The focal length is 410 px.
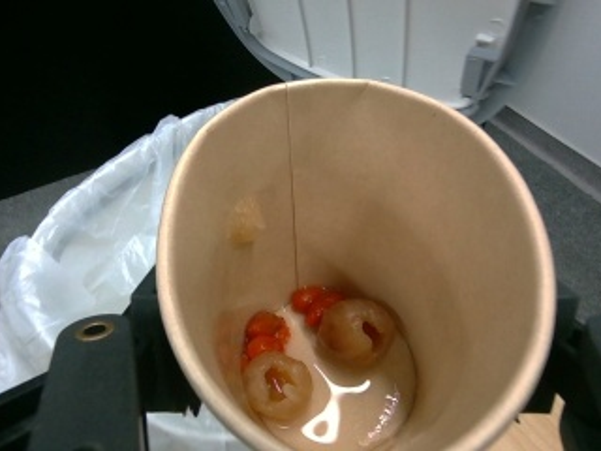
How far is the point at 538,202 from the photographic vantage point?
1.41 metres

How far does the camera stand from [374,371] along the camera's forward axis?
130 millimetres

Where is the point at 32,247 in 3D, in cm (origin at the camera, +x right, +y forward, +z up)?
(-13.2, 19.8, -1.1)

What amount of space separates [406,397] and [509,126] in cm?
183.3

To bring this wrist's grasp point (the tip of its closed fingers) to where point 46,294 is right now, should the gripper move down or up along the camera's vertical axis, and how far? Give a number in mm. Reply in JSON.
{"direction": "down", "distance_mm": 23}

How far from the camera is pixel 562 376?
0.07m

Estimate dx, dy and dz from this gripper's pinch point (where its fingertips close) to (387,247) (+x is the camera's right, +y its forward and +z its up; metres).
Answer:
(0.019, 0.017, 0.002)

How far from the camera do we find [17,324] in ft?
0.57

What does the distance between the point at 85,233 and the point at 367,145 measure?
0.614 ft

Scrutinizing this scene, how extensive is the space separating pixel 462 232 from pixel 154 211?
216 millimetres

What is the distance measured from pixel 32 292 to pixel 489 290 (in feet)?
0.61

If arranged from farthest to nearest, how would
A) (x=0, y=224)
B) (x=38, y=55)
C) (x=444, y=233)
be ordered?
(x=0, y=224) → (x=38, y=55) → (x=444, y=233)

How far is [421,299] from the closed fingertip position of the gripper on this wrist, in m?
0.03

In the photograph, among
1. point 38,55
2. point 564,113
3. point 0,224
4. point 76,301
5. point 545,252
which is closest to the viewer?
point 545,252

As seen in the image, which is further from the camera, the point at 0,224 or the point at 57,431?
the point at 0,224

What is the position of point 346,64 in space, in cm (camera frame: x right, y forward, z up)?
(2.7, 24.2, 9.6)

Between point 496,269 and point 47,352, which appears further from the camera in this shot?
point 47,352

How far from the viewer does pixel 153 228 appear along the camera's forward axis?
26.4 centimetres

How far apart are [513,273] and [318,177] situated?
5.9 cm

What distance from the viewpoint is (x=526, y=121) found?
161.5 centimetres

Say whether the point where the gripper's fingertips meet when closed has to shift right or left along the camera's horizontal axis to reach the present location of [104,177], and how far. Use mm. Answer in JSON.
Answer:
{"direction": "left", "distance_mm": 124}

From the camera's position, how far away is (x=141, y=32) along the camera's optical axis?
3.013 feet

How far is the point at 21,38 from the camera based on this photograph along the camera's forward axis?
2.723 ft

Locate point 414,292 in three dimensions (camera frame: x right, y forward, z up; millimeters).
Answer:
(35, 126, -21)

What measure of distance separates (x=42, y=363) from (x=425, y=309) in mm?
159

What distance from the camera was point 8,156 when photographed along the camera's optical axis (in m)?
1.02

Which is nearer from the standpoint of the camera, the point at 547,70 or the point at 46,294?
the point at 46,294
